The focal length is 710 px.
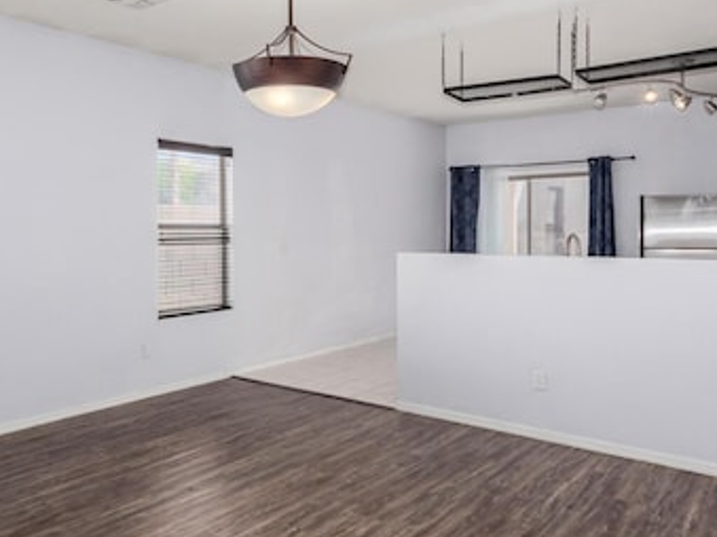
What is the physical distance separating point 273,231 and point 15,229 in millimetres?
2677

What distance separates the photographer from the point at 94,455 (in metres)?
4.07

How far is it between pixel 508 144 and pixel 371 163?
202cm

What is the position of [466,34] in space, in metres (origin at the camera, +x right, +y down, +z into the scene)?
(0.76, -1.70, 5.17)

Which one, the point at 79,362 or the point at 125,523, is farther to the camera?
the point at 79,362

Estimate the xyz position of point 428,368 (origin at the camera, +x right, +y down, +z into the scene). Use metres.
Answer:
(0.47, 0.70, 5.29)

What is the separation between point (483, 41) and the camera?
5.36 meters

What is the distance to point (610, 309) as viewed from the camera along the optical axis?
180 inches

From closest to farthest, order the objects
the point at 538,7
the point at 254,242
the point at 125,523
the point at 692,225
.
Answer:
1. the point at 125,523
2. the point at 538,7
3. the point at 254,242
4. the point at 692,225

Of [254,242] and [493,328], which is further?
[254,242]

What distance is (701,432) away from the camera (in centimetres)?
430

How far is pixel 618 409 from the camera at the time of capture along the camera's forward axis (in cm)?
456

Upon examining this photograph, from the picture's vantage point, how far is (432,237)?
366 inches

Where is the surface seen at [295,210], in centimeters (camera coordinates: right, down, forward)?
(-63, -57, 691)

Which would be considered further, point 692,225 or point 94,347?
point 692,225

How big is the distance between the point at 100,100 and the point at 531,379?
3546mm

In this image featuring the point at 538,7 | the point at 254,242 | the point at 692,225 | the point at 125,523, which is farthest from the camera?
the point at 692,225

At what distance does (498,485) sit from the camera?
396 centimetres

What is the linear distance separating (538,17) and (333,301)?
3708mm

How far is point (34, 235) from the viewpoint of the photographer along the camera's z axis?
4.51 metres

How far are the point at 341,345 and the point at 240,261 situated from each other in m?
1.90

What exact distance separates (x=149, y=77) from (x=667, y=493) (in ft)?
14.1

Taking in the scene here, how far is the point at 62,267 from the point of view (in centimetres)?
470
